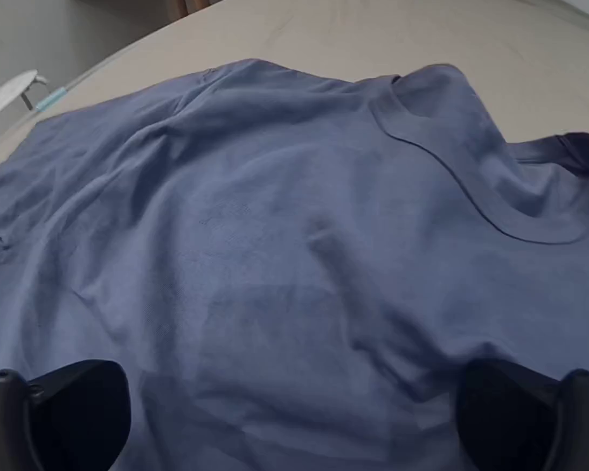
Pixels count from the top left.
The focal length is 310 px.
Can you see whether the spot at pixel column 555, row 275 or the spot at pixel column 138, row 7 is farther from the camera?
It would be the spot at pixel column 138, row 7.
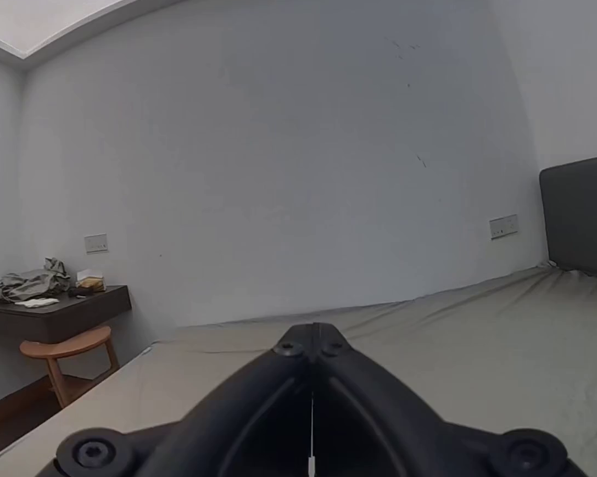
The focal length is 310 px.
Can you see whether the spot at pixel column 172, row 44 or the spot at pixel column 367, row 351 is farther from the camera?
It would be the spot at pixel column 172, row 44.
